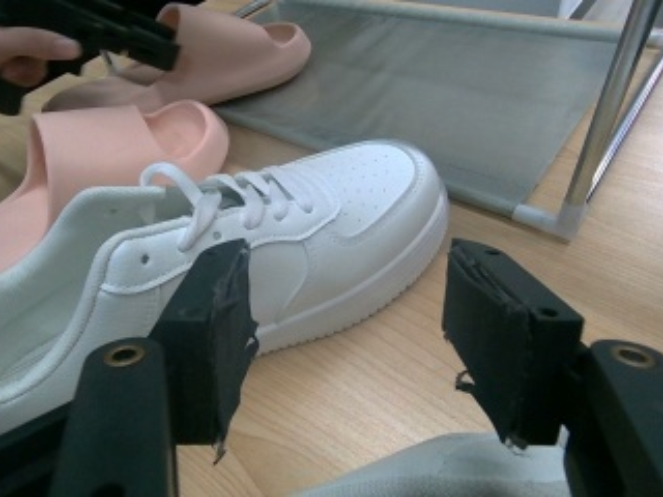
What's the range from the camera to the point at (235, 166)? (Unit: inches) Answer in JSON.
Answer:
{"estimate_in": 14.4}
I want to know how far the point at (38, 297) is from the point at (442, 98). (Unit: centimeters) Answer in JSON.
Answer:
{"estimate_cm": 33.1}
